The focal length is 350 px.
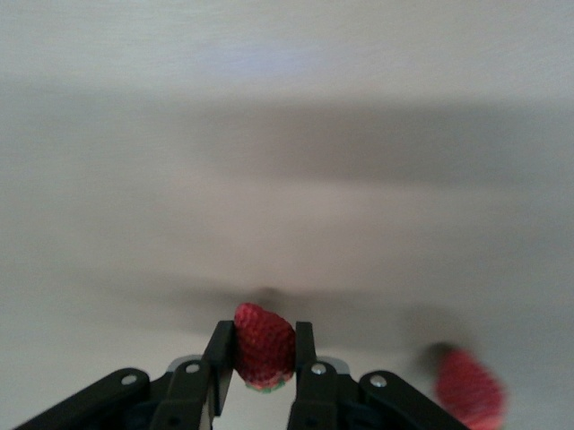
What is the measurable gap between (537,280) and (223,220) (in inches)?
5.78

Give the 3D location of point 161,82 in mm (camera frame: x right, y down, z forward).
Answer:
(-51, -53, 137)

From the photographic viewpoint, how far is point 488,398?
157 millimetres

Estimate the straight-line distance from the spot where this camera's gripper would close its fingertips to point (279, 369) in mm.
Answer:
25

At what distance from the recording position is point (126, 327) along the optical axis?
0.187 metres

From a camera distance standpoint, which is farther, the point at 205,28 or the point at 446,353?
the point at 446,353

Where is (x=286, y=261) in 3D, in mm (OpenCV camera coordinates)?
(-1, 21, 164)

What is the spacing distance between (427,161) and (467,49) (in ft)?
0.140

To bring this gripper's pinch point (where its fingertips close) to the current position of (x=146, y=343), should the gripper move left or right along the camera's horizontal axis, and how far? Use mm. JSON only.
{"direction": "left", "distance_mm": 68}

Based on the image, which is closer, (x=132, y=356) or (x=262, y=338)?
(x=262, y=338)

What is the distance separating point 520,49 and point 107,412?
0.587ft

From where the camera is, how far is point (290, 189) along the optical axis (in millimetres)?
151

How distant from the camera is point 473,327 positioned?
17.0cm

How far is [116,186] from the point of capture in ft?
0.511

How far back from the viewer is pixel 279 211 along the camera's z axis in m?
0.155

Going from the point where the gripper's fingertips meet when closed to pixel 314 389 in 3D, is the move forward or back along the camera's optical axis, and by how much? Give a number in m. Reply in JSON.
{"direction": "back", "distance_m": 0.057}

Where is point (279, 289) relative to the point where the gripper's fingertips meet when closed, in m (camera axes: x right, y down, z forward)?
(0.006, -0.024, 0.006)

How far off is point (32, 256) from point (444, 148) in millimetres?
201

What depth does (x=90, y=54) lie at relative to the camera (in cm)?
13.5

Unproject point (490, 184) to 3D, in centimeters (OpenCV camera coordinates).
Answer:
(8.3, -1.3, 14.3)

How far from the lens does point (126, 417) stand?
3.99 inches

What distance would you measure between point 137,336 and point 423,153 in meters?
0.172

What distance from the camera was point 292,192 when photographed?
15.1 cm
